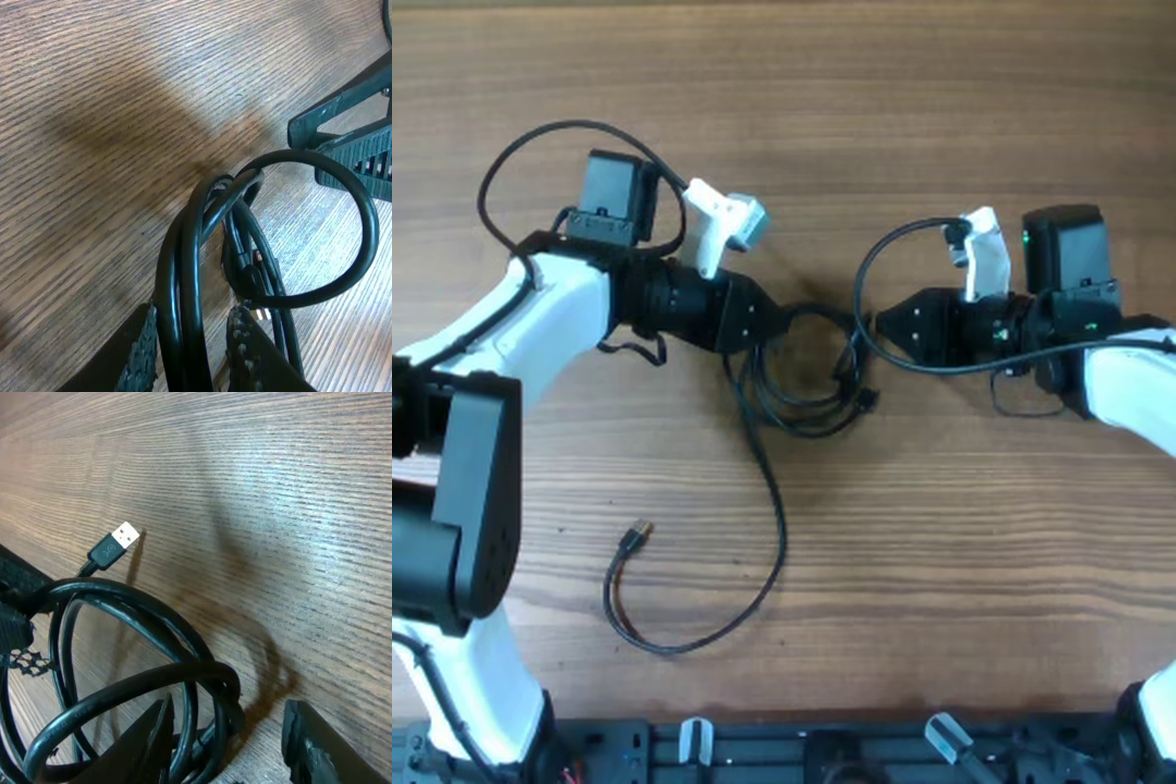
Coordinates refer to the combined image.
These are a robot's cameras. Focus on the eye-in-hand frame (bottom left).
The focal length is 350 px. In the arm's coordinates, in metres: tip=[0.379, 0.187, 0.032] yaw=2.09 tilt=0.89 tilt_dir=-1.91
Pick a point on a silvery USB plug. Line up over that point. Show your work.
Silvery USB plug: at (122, 536)
Going straight down, the gripper lands at: (308, 701)
Error right in the image: about -0.120 m
Error up in the image: about 0.088 m
Image right, in the arm's axes = (cos(yaw), sin(yaw)) = (cos(2.09), sin(2.09)) = (-0.496, 0.868)
Image up, in the arm's axes = (-sin(yaw), cos(yaw)) = (-0.868, -0.496)
Move = error right * image right + error up * image up = -0.120 * (-0.496, 0.868) + 0.088 * (-0.868, -0.496) = (-0.017, -0.148) m
Target = tip + move = (0.379, 0.187) + (-0.017, -0.148) = (0.362, 0.039) m
Length of the move = sqrt((-0.017)^2 + (-0.148)^2) = 0.149 m
Lined up to begin with (within 0.02 m)? 0.149 >= 0.02, so no
